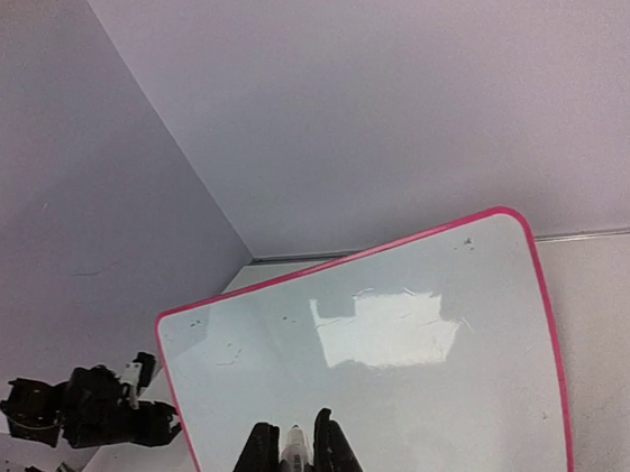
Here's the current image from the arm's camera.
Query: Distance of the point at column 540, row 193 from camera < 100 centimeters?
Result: yes
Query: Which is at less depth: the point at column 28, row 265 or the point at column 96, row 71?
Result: the point at column 28, row 265
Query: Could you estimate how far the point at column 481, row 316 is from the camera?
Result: about 29.2 centimeters
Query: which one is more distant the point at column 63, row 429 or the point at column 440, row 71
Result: the point at column 440, row 71
